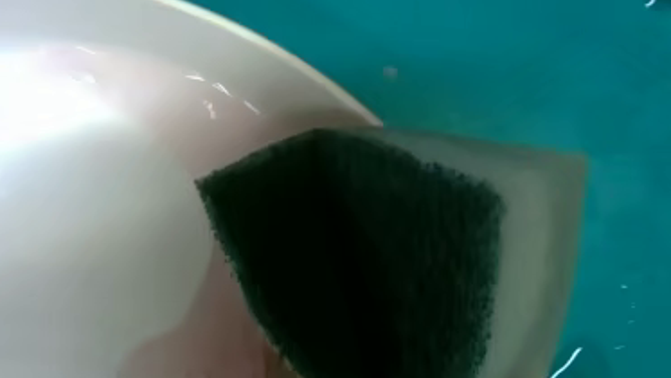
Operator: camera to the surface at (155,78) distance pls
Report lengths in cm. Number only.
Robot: 11.0
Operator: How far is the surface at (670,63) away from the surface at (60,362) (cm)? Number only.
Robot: 13.7
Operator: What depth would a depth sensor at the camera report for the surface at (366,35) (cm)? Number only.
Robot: 12.0
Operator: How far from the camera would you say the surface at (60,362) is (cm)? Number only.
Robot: 10.9
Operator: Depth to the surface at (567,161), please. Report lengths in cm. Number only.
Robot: 12.0
